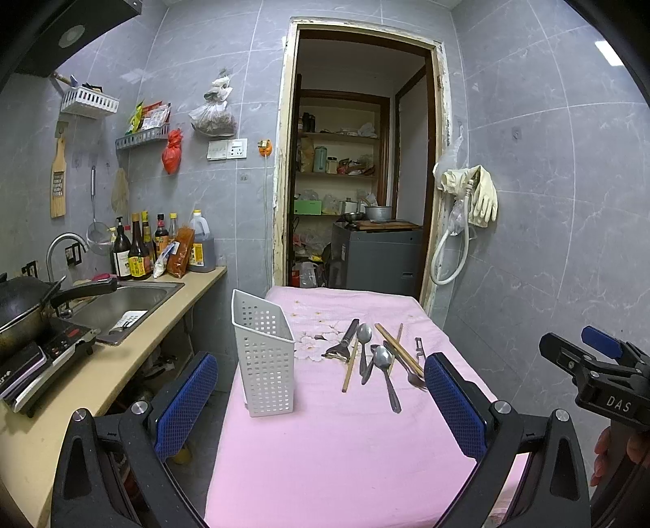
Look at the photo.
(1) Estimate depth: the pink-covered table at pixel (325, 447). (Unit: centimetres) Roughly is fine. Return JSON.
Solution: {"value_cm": 29}
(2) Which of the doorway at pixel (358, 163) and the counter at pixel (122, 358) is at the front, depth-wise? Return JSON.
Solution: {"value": "counter"}
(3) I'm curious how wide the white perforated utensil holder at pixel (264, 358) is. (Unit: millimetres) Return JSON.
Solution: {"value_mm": 71}
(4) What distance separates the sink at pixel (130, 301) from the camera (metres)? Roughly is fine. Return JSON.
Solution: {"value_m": 0.76}
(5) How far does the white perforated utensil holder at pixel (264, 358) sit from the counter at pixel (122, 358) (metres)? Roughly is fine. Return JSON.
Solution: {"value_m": 0.36}
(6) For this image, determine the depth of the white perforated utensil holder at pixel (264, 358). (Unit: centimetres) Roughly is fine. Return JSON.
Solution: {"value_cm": 30}
